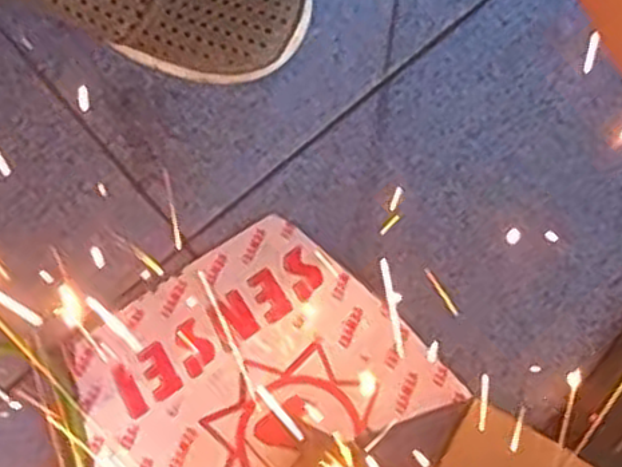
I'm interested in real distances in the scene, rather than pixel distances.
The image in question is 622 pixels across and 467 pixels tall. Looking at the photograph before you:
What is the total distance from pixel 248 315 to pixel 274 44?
0.151 m

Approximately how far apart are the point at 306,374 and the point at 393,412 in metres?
0.050

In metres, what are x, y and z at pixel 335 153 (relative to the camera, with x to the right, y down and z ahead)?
(0.014, -0.046, 0.522)

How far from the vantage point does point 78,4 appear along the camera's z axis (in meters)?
0.499

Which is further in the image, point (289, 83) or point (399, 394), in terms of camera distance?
point (289, 83)

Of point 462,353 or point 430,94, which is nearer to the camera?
point 462,353

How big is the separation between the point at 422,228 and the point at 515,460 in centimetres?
13.4

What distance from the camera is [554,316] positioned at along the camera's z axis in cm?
48.6

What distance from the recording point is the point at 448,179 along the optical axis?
1.682ft

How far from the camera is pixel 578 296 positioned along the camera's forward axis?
0.490 meters

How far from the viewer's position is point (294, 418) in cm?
46.5

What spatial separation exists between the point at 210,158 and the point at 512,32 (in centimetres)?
19.6

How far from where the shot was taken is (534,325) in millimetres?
485

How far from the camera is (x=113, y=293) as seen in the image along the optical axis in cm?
49.4

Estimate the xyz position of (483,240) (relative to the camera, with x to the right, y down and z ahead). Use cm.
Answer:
(9.6, 0.4, 50.1)

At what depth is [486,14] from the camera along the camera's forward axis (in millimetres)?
547

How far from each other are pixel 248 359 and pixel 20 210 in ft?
0.513

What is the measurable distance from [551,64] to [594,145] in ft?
0.183

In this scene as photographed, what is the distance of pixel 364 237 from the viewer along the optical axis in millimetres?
501

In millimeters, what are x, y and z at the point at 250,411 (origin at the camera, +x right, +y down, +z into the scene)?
(-31, 92, 466)
